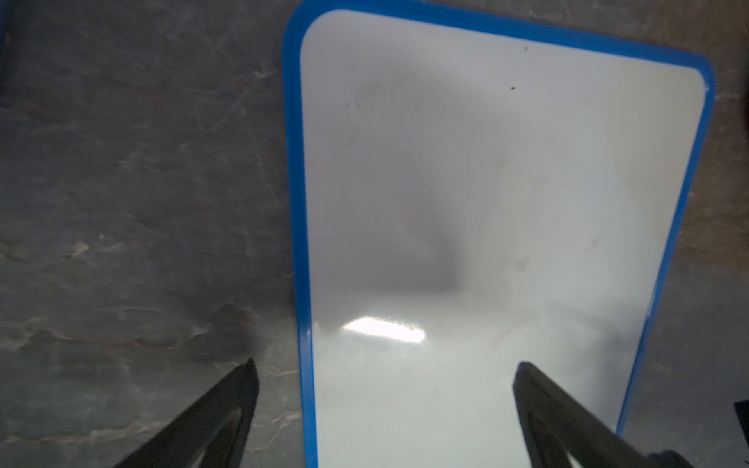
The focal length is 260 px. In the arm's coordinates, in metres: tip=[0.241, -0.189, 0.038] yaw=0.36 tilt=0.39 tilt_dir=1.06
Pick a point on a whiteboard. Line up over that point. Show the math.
Whiteboard: pixel (495, 145)
Where the gripper would land: (362, 340)
Error right in the image ≈ 0.060 m
Error up in the image ≈ 0.078 m
Image right, in the arm's axes = (cos(yaw), sin(yaw)) = (cos(0.36), sin(0.36)) = (0.936, 0.352)
Image up, in the arm's axes = (-sin(yaw), cos(yaw)) = (-0.352, 0.936)
Move = error right × image right + error up × image up = 0.060 × (0.936, 0.352) + 0.078 × (-0.352, 0.936) = (0.029, 0.094) m
New position = tip + move = (0.241, -0.189) + (0.029, 0.094) = (0.270, -0.095) m
Length of the move = √(0.029² + 0.094²) = 0.098 m
Already lined up (within 0.02 m)? 0.098 ≥ 0.02, so no
